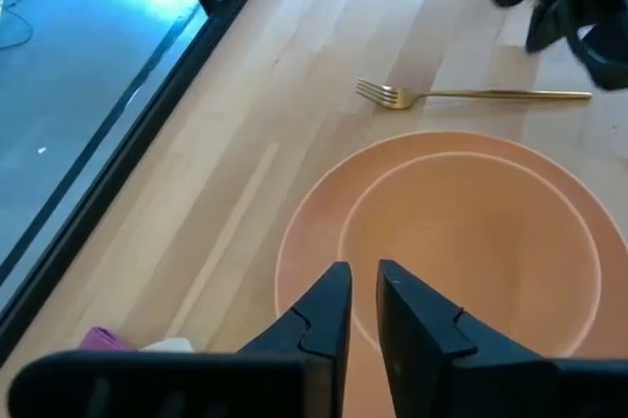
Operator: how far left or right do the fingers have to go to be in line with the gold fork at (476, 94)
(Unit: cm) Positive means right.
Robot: +14
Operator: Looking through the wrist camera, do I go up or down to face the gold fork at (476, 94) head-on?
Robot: up
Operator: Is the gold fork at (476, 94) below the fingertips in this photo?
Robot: no
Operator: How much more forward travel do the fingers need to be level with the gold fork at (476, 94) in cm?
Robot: 30
